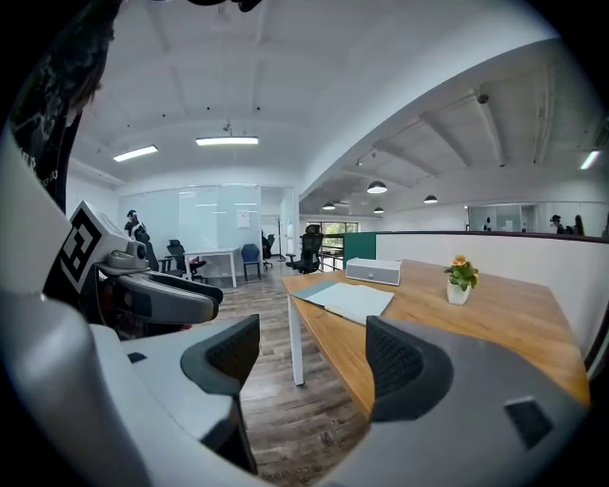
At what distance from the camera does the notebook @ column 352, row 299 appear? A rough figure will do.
44 cm from the camera.
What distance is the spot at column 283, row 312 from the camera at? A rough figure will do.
The spot at column 283, row 312 sits about 181 cm away.
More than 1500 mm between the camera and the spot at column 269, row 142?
Yes.
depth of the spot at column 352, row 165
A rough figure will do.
412 cm, roughly.
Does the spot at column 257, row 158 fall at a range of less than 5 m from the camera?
Yes.
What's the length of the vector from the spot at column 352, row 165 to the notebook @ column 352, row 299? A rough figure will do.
Looks like 477 cm.
